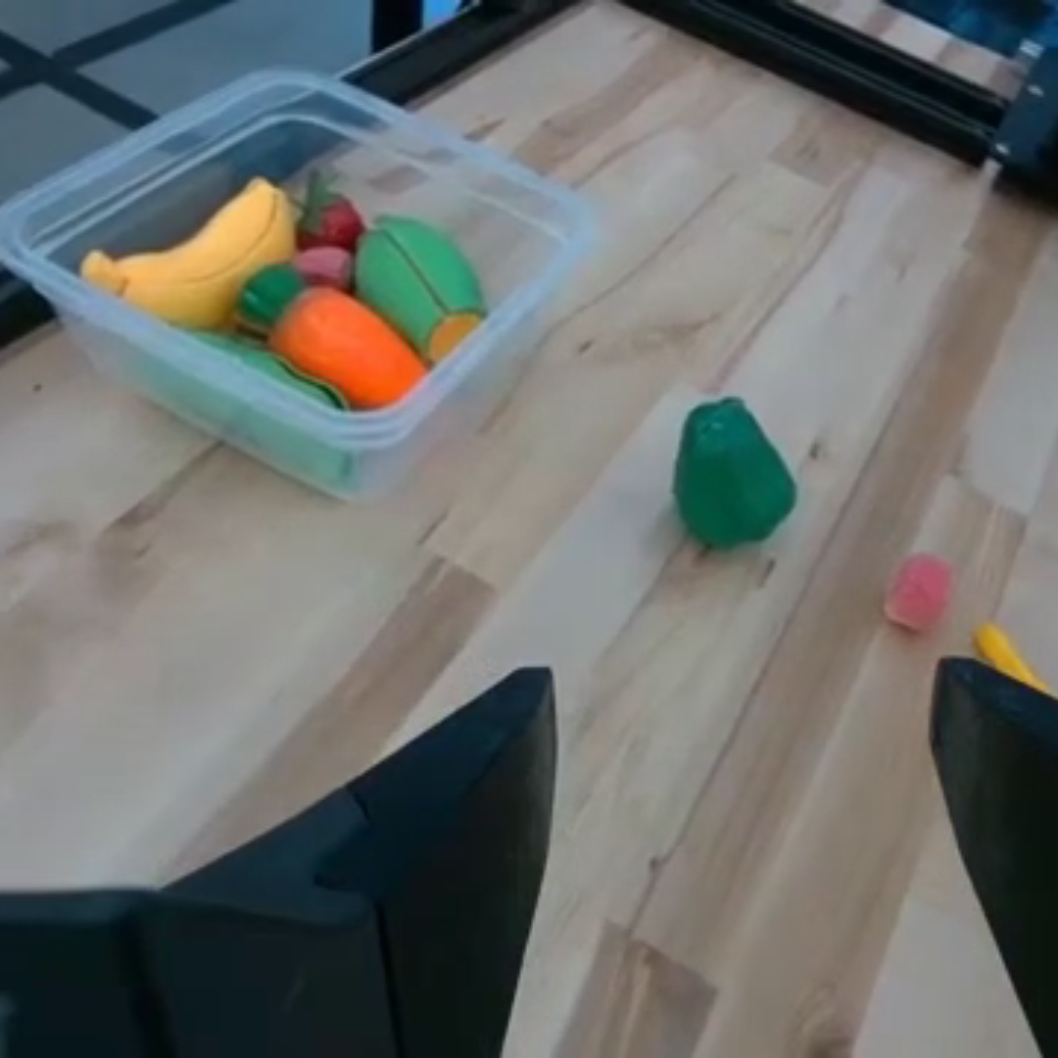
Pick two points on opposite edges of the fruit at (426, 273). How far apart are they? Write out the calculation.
Physical size ≈ 4.2 cm
Edges: (386, 316), (455, 244)
Size in pixels = √((455 - 386)² + (316 - 244)²) = 100 px
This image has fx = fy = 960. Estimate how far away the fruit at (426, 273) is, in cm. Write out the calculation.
Depth = focal length × physical size / size in pixels = 960 × 4.2 / 100 = 40.3 cm
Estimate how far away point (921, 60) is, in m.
0.692
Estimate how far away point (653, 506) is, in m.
0.403
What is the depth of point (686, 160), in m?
0.573
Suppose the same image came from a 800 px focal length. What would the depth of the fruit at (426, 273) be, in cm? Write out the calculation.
Depth = focal length × physical size / size in pixels = 800 × 4.2 / 100 = 33.6 cm
